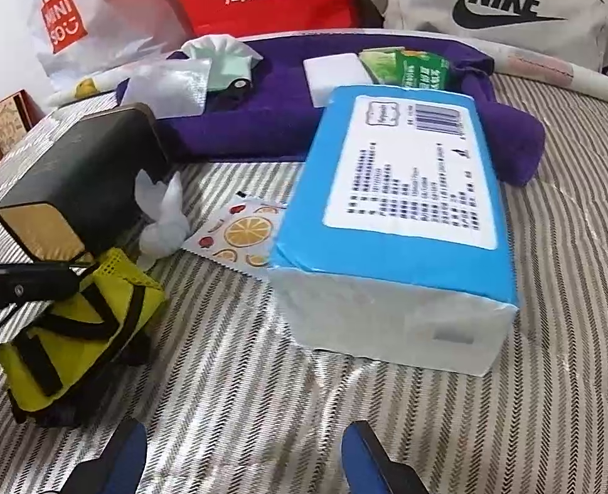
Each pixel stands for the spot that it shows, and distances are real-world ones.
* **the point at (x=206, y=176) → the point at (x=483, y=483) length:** 26.3 centimeters
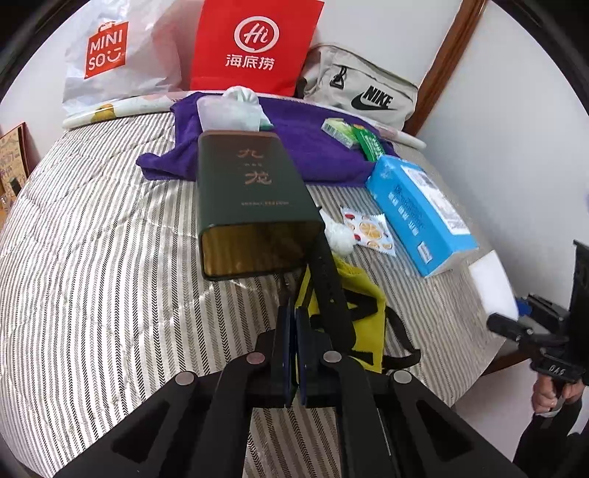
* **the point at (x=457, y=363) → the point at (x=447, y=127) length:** 73.8 centimeters
